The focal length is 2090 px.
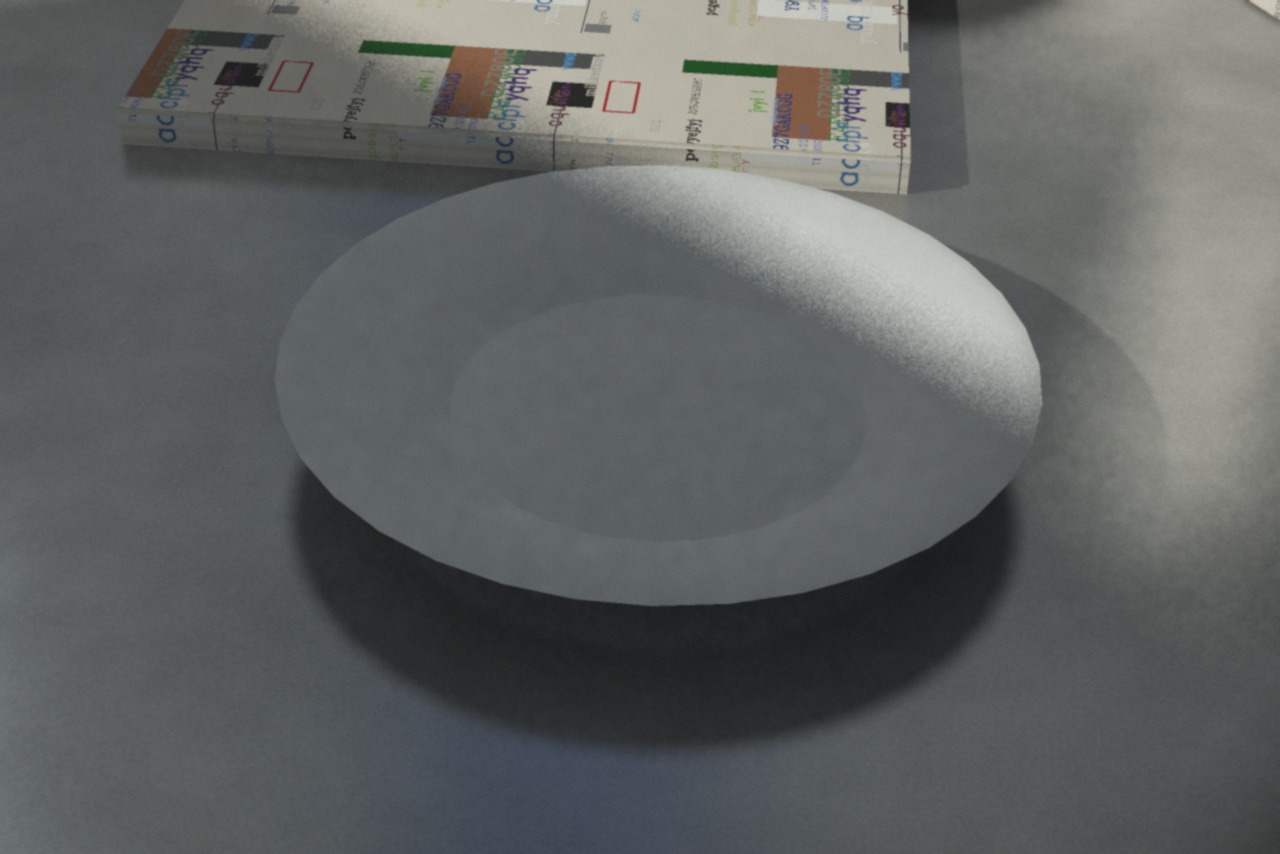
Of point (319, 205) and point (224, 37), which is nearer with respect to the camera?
point (319, 205)

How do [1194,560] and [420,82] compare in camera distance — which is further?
[420,82]

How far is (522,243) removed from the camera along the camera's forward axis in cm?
44.7

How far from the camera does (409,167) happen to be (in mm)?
496

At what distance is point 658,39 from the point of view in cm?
53.2

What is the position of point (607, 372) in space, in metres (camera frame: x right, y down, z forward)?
(-0.007, -0.011, 0.422)

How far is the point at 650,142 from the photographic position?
489 millimetres

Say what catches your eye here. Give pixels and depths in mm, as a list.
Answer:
- plate (658, 385): 419 mm

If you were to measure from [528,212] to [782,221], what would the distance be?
2.16 inches

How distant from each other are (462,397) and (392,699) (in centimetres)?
8.2

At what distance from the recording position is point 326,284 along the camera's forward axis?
1.386ft

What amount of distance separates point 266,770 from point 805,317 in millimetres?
158

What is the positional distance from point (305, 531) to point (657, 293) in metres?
0.10

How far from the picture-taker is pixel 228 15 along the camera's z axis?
538 mm

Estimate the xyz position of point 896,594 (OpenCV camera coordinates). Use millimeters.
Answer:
(46, 30, 376)

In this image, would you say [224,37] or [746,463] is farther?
[224,37]

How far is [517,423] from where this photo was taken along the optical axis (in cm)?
40.8

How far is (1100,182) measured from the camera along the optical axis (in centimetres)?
49.6
